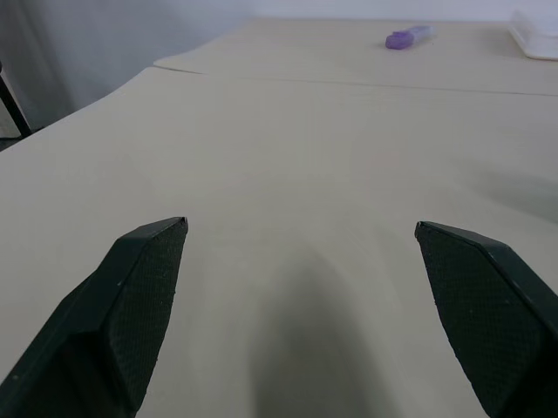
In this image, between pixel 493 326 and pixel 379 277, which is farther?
pixel 379 277

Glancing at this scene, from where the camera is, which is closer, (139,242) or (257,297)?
(139,242)

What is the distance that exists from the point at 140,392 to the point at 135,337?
12mm

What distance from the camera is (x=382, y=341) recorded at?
109 mm

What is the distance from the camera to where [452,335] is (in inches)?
3.28

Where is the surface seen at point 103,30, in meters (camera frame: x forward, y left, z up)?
(0.886, 0.460, 0.471)

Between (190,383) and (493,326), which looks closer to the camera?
(493,326)

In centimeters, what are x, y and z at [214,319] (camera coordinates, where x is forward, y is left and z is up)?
(11.5, 2.2, -3.7)

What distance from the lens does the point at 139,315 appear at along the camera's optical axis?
0.226ft

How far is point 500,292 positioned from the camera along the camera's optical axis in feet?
0.22

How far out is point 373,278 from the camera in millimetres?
132

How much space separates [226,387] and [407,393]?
5.1 cm

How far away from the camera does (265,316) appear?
119mm

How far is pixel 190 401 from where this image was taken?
9.2 cm

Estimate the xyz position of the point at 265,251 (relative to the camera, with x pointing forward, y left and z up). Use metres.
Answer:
(0.143, 0.006, -0.017)

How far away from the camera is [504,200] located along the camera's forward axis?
0.557 ft

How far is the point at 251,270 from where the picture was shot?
0.13m

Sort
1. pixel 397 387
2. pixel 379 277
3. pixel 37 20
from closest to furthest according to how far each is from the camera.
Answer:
1. pixel 397 387
2. pixel 379 277
3. pixel 37 20

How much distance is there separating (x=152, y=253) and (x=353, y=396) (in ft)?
0.23

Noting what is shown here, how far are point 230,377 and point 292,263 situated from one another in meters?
0.05

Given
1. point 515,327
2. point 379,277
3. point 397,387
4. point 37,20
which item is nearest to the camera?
point 515,327

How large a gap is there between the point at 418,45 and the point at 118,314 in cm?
52.8

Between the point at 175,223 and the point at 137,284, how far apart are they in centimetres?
2.8
